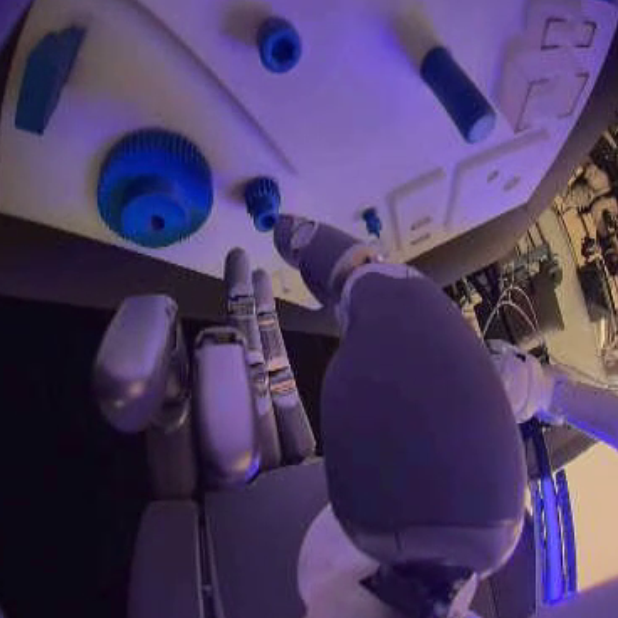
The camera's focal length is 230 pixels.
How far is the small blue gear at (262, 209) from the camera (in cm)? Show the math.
Actual span ≈ 2.8 cm
Edge pixels: (262, 177), (262, 230)
Span in the image = 230 - 177 = 53 px
Depth = focal length * actual span / span in the image = 230 * 2.8 / 53 = 12.2 cm
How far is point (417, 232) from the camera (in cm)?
24.0
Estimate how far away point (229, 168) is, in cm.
11.2
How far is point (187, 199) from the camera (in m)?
0.093
